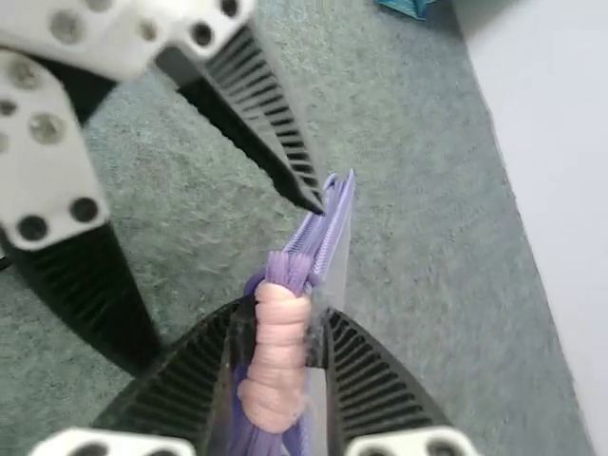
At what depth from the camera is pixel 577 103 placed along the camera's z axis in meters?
0.470

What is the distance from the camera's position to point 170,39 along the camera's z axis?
9.5 centimetres

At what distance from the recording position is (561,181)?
491mm

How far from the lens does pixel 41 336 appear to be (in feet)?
0.844

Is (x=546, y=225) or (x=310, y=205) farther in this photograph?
(x=546, y=225)

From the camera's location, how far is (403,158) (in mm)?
458

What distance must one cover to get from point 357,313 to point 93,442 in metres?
0.317

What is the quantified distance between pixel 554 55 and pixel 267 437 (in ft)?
1.761

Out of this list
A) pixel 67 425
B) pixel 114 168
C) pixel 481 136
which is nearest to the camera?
pixel 67 425

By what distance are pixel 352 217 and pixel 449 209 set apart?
0.133 meters

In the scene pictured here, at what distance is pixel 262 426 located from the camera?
101mm

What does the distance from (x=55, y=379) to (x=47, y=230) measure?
21.5 cm

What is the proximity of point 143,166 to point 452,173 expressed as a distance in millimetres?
334

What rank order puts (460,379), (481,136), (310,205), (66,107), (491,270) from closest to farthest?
(66,107) < (310,205) < (460,379) < (491,270) < (481,136)

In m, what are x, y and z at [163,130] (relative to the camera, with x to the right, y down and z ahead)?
(-0.116, -0.076, 0.332)

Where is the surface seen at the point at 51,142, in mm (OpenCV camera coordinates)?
(-52, -17, 85)

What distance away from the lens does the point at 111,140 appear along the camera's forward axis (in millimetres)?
309

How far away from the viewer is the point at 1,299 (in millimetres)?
253

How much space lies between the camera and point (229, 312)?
0.112 meters

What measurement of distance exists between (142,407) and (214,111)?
7.6cm

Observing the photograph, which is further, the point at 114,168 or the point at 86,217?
the point at 114,168

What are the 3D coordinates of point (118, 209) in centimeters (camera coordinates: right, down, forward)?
(-13.5, -1.3, 29.8)
